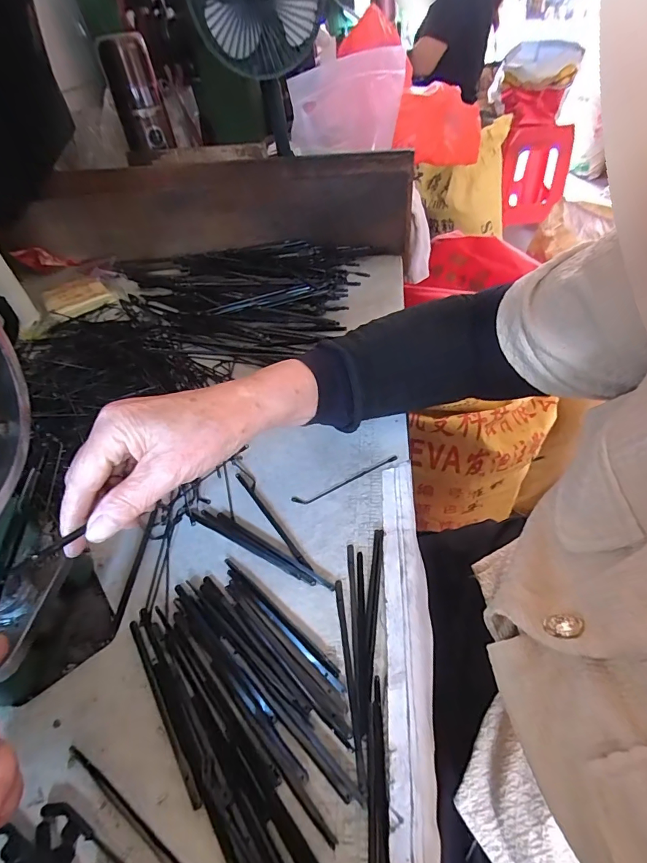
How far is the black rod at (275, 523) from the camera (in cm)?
30.0
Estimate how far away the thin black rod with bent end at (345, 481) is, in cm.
31.7
